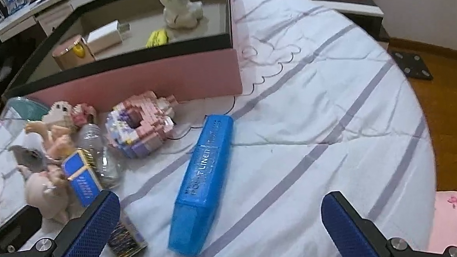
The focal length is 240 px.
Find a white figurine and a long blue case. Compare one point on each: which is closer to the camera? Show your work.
White figurine: pixel (178, 4), depth ≈ 27.0 cm
Long blue case: pixel (204, 182), depth ≈ 14.7 cm
Depths: 14.7 < 27.0
Answer: long blue case
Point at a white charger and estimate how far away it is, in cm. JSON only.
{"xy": [107, 34], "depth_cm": 29.8}
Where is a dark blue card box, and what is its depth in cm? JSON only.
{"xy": [82, 182], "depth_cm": 13.8}
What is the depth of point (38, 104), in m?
0.212
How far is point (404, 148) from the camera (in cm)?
14.2
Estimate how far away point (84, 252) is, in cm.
7.0
